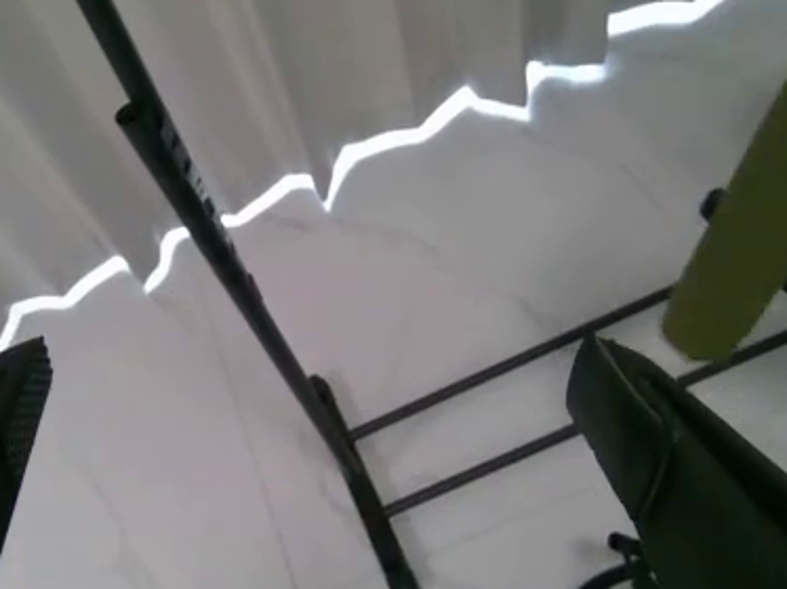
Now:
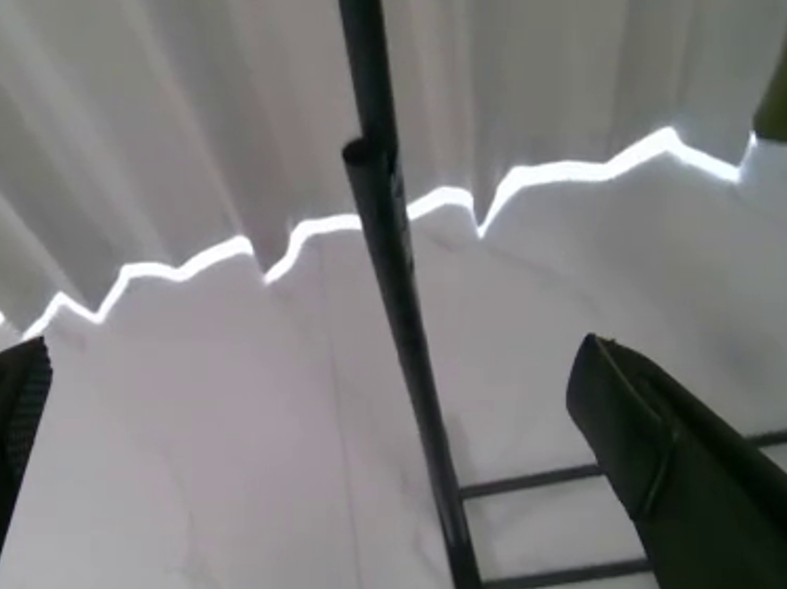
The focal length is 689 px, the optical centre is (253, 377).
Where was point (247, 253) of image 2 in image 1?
[124, 270]
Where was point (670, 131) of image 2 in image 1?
[466, 89]
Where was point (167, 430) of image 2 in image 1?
[80, 446]
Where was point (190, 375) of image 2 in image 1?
[93, 392]
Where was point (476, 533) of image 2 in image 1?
[371, 466]
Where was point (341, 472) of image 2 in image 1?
[245, 444]
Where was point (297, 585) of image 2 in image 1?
[225, 554]
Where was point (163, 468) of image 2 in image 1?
[83, 481]
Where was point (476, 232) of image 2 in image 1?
[323, 208]
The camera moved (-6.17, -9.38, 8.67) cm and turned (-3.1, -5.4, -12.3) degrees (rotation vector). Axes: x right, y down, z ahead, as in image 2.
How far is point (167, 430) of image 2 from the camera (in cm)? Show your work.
Match in image 1: (80, 446)
Lens distortion: small
Without the rotation = (80, 446) rotated by (3.1, 5.4, 12.3) degrees = (141, 377)
Disparity in y = 377 - 430 = -53 px
Pixels from centre = 377 - 377 = 0 px
Depth = (focal length · move down - pixels from centre · move ahead) / disparity = (689 · (-9.38) - 0 · 8.67) / (-53) = (-6462.82 - 0) / (-53) = -6462.82 / (-53) = 121.9 cm
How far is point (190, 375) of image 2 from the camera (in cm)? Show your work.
Match in image 1: (93, 392)
Lens distortion: small
Without the rotation = (93, 392) rotated by (3.1, 5.4, 12.3) degrees = (164, 328)
Disparity in y = 328 - 375 = -47 px
Pixels from centre = 328 - 377 = -49 px
Depth = (focal length · move down - pixels from centre · move ahead) / disparity = (689 · (-9.38) - (-49) · 8.67) / (-47) = (-6462.82 - (-424.83)) / (-47) = -6037.99 / (-47) = 128.5 cm
